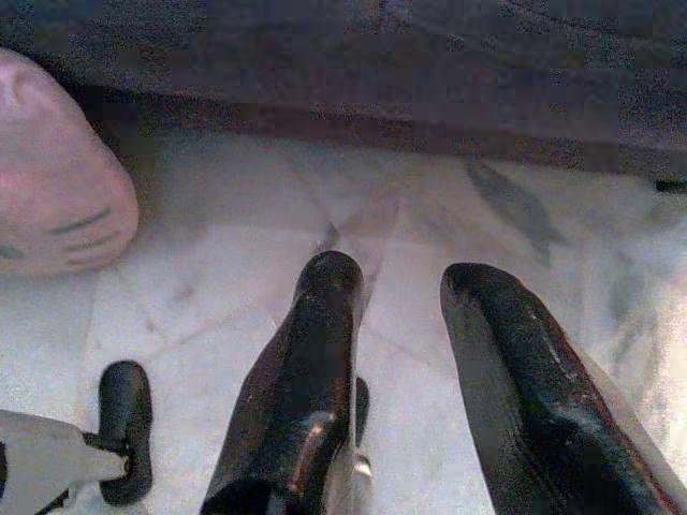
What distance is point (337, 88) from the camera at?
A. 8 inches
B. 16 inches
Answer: B
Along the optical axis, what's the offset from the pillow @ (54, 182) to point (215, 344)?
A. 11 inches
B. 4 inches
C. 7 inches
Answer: C
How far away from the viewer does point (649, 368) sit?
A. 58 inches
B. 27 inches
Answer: B
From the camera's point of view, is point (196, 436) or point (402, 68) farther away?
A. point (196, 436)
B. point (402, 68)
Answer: A
